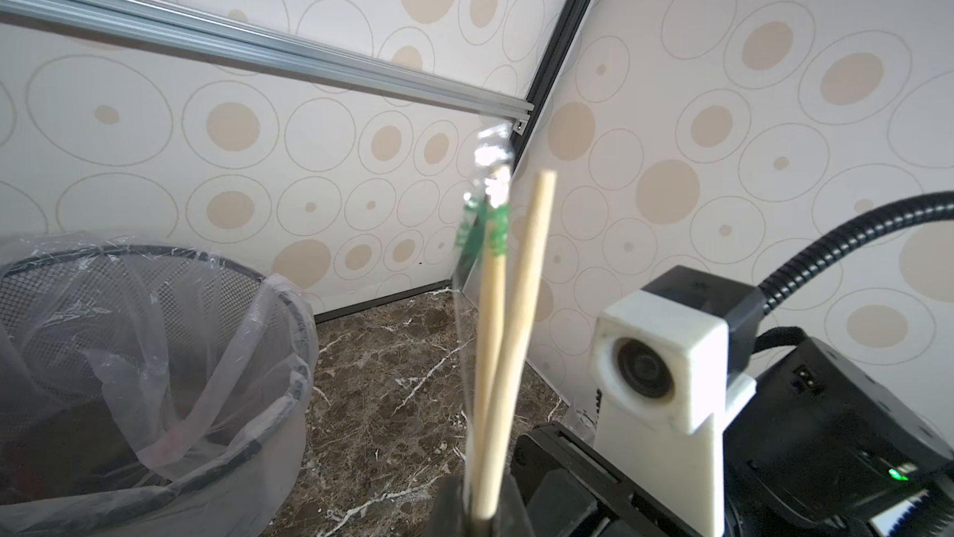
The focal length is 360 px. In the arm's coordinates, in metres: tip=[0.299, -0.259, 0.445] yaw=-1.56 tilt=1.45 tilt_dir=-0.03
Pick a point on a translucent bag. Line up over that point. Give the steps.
Translucent bag: pixel (138, 355)
Spot straight below the gripper: below the image
Gap right in the image ≈ -0.249 m
Gap up in the image ≈ 0.210 m
Image right, in the arm's axes = (cos(yaw), sin(yaw)) = (cos(-1.56), sin(-1.56)) = (0.011, -1.000)
Image up, in the arm's axes = (-sin(yaw), cos(yaw)) = (1.000, 0.011)
Move = gap right × image right + gap up × image up = -0.249 × (0.011, -1.000) + 0.210 × (1.000, 0.011) = (0.207, 0.251) m
Goal = tip + move = (0.299, -0.259) + (0.207, 0.251) = (0.506, -0.008) m
Distance to move = √(0.207² + 0.251²) = 0.325 m
Already lined up (within 0.02 m)? 0.325 ≥ 0.02, so no
